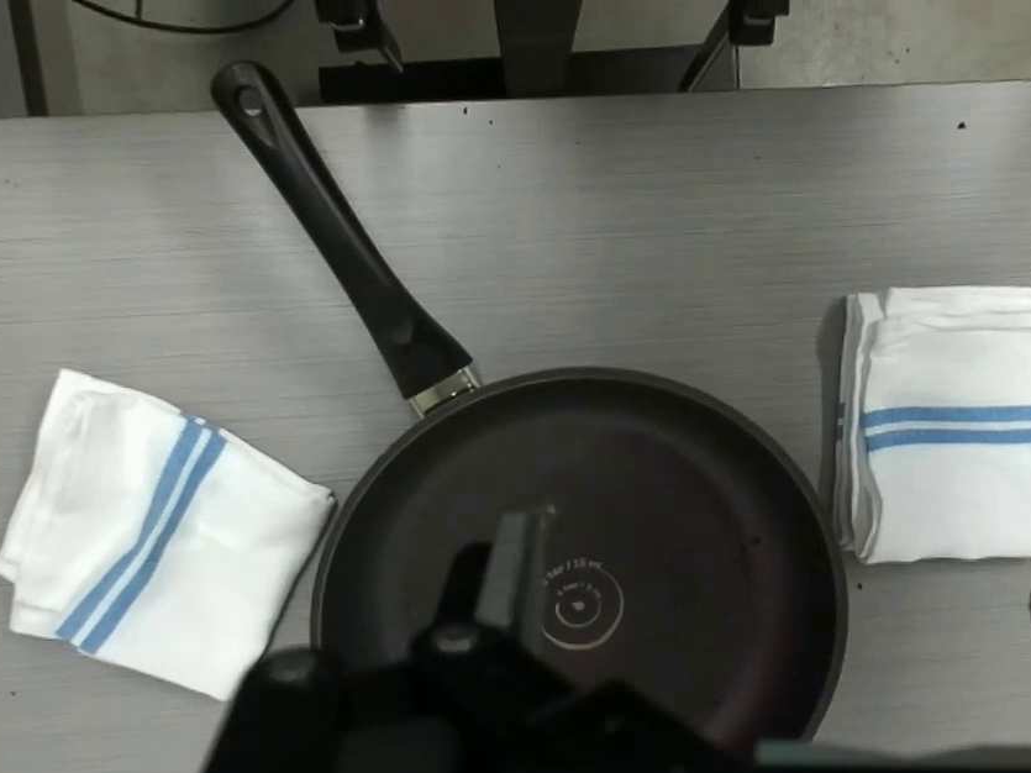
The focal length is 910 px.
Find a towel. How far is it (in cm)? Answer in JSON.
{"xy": [162, 532], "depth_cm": 52.5}
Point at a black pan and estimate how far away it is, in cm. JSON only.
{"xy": [694, 582], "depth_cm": 57.2}
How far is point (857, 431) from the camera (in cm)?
54.8
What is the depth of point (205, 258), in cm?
52.3
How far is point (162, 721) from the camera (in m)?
0.571
